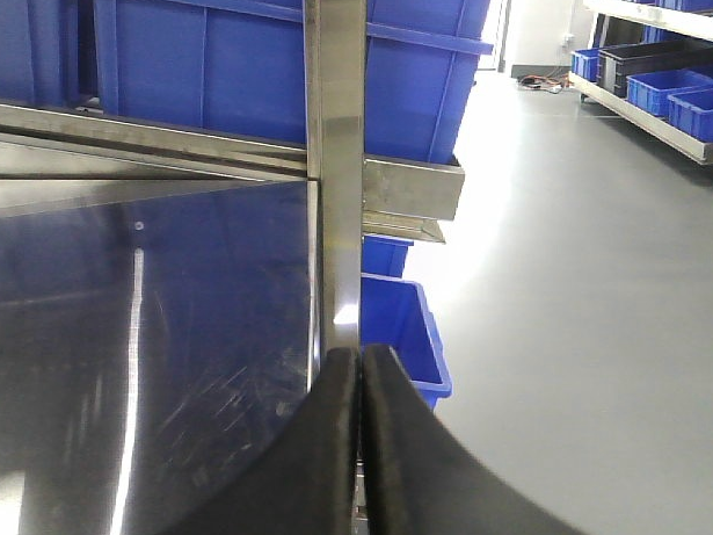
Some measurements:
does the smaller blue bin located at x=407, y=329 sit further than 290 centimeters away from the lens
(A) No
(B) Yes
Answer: A
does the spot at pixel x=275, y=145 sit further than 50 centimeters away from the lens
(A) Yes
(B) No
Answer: A
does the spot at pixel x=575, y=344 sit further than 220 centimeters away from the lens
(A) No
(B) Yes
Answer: A
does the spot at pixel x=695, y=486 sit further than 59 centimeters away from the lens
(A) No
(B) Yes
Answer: B
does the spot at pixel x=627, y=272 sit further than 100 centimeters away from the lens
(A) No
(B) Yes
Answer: B
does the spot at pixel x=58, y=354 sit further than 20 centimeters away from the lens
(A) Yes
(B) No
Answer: A
